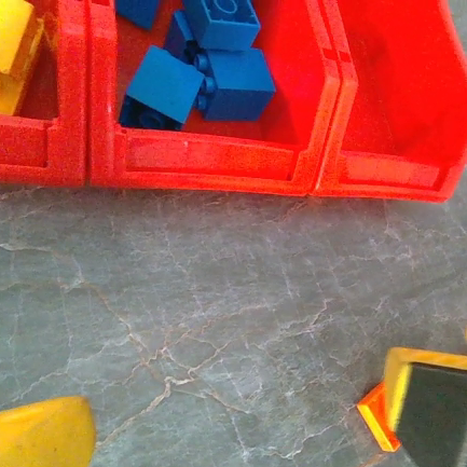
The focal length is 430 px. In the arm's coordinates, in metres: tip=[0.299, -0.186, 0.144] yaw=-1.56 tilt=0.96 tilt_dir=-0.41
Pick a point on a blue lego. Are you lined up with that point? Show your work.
Blue lego: pixel (143, 16)
Spot straight below the gripper: (162, 426)
Offset right in the picture: about -0.041 m
Offset up in the picture: about 0.231 m
Picture right, in the arm's axes = (cos(yaw), sin(yaw)) = (cos(-1.56), sin(-1.56)) = (0.011, -1.000)
Picture up, in the arm's axes = (-sin(yaw), cos(yaw)) = (1.000, 0.011)
Move = offset right * picture right + offset up * picture up = -0.041 * (0.011, -1.000) + 0.231 * (1.000, 0.011) = (0.231, 0.044) m
Target = tip + move = (0.299, -0.186) + (0.231, 0.044) = (0.530, -0.142) m
Length of the move = sqrt(0.231^2 + 0.044^2) = 0.235 m
Lined up (within 0.02 m)? 0.235 >= 0.02, so no
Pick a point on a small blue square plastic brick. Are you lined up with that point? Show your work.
Small blue square plastic brick: pixel (165, 85)
Spot straight below the gripper: (162, 426)
Offset right in the picture: about -0.025 m
Offset up in the picture: about 0.167 m
Picture right, in the arm's axes = (cos(yaw), sin(yaw)) = (cos(-1.56), sin(-1.56)) = (0.011, -1.000)
Picture up, in the arm's axes = (-sin(yaw), cos(yaw)) = (1.000, 0.011)
Move = offset right * picture right + offset up * picture up = -0.025 * (0.011, -1.000) + 0.167 * (1.000, 0.011) = (0.167, 0.027) m
Target = tip + move = (0.299, -0.186) + (0.167, 0.027) = (0.466, -0.159) m
Length of the move = sqrt(0.167^2 + 0.027^2) = 0.169 m
Lined up (within 0.02 m)? 0.169 >= 0.02, so no
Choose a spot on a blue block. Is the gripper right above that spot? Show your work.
Blue block: pixel (223, 24)
Spot straight below the gripper: (162, 426)
Offset right in the picture: about -0.003 m
Offset up in the picture: about 0.199 m
Picture right, in the arm's axes = (cos(yaw), sin(yaw)) = (cos(-1.56), sin(-1.56)) = (0.011, -1.000)
Picture up, in the arm's axes = (-sin(yaw), cos(yaw)) = (1.000, 0.011)
Move = offset right * picture right + offset up * picture up = -0.003 * (0.011, -1.000) + 0.199 * (1.000, 0.011) = (0.199, 0.005) m
Target = tip + move = (0.299, -0.186) + (0.199, 0.005) = (0.498, -0.181) m
Length of the move = sqrt(0.199^2 + 0.005^2) = 0.199 m
Lined up (within 0.02 m)? 0.199 >= 0.02, so no
